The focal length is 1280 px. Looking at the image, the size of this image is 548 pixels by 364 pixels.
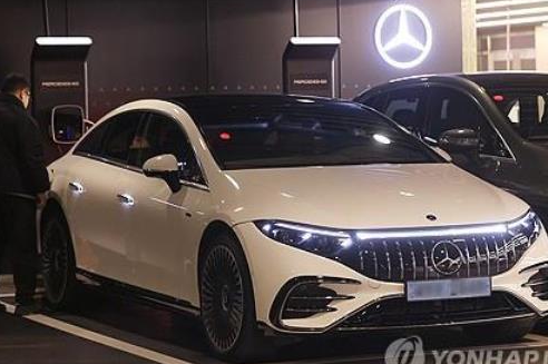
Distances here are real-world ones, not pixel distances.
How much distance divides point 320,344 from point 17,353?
1920 mm

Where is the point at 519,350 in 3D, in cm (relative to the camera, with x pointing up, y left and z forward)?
(-102, -149, 777)

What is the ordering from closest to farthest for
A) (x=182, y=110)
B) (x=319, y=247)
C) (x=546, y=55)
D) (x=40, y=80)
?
(x=319, y=247)
(x=182, y=110)
(x=40, y=80)
(x=546, y=55)

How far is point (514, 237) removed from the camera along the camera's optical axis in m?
7.41

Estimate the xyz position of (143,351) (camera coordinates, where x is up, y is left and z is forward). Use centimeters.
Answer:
(-107, 82, 807)

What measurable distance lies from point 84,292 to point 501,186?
128 inches

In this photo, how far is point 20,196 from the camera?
9704mm

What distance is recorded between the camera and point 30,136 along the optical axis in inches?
382

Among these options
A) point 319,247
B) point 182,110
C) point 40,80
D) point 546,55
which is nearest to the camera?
point 319,247

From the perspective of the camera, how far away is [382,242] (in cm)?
705

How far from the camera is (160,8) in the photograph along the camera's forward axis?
13.4 metres

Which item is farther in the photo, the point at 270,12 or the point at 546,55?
the point at 546,55

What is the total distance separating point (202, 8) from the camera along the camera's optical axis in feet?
44.6

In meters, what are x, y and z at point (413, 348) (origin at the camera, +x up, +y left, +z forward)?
(-1.01, -0.84, 7.69)

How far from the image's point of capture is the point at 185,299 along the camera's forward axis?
25.8 ft

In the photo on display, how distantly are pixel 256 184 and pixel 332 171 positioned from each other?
22.2 inches

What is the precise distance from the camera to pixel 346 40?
561 inches

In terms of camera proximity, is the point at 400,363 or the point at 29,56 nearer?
the point at 400,363

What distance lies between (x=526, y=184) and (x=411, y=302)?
1.80 meters

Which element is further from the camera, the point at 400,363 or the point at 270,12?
the point at 270,12

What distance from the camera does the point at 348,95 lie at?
14.2m

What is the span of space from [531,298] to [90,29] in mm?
7040

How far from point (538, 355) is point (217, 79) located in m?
6.77
